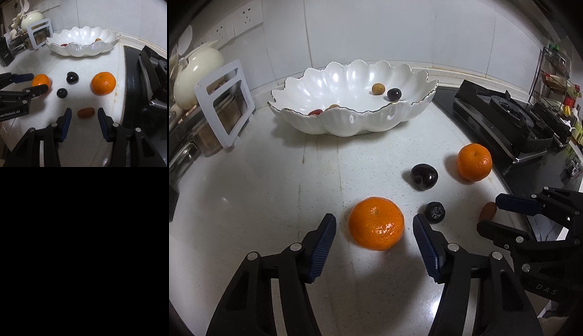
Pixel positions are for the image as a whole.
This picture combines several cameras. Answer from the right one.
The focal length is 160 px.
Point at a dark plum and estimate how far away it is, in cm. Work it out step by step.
Pixel: (424, 176)
Edges: (414, 165), (434, 185)
Apparent size = sqrt((434 - 414)^2 + (185 - 165)^2) = 28 px
True size: about 2.9 cm
Distance from the camera = focal length * true size / apparent size = 160 * 2.9 / 28 = 16.6 cm
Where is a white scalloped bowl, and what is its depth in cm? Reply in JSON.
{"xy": [350, 121], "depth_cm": 15.9}
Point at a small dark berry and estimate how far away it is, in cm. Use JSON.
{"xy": [434, 211], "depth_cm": 13.7}
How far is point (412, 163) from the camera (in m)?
0.192
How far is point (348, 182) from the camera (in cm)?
17.6
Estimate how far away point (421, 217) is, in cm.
10.6
